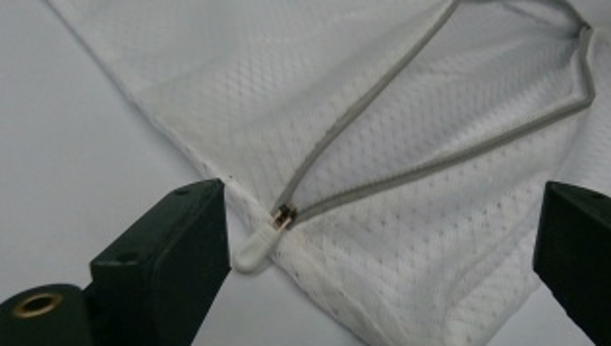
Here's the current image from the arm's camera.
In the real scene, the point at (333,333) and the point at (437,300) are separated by 4.1 centimeters, point to point.
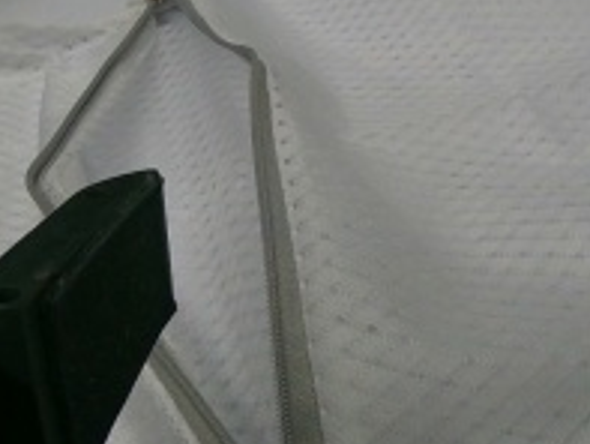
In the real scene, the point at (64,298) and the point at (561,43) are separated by 21.7 centimeters, point to point.
